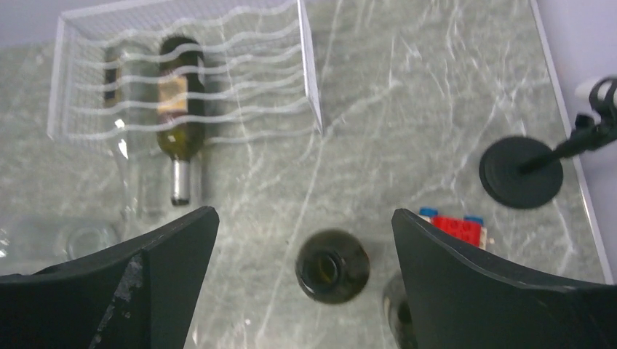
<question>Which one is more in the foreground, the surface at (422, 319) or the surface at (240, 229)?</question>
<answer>The surface at (422, 319).</answer>
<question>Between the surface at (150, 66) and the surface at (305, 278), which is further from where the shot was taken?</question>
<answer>The surface at (150, 66).</answer>
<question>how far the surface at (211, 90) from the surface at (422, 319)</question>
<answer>22.4 inches.</answer>
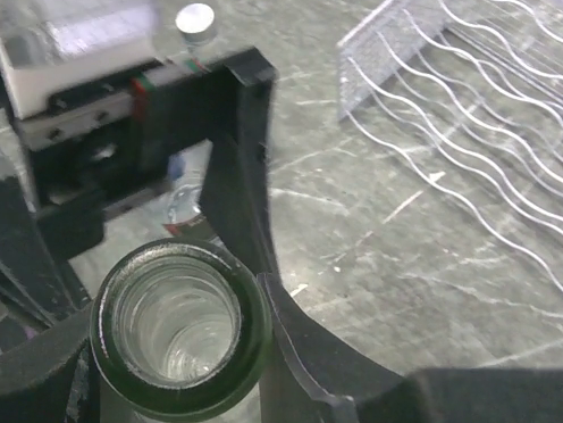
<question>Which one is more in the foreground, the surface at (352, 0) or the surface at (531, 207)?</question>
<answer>The surface at (531, 207).</answer>
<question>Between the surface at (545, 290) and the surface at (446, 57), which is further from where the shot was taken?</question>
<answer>The surface at (446, 57).</answer>
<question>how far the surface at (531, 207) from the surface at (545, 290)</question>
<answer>3.7 inches.</answer>
